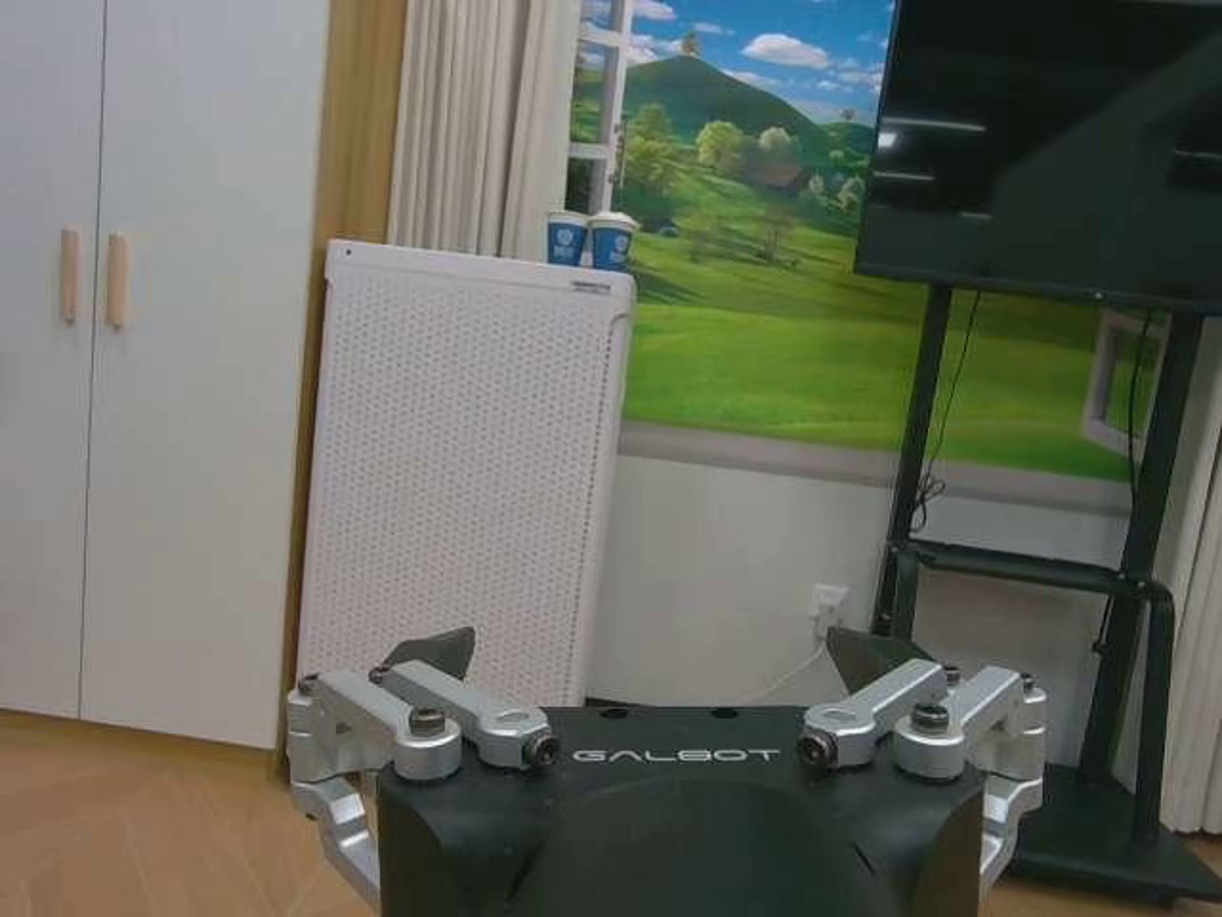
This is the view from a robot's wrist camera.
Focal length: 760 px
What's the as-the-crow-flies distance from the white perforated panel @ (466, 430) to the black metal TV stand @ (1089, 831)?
149.5 cm
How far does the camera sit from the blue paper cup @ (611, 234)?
142.0 cm
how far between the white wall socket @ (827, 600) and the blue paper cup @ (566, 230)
106.7 cm
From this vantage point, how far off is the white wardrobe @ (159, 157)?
133.3 cm
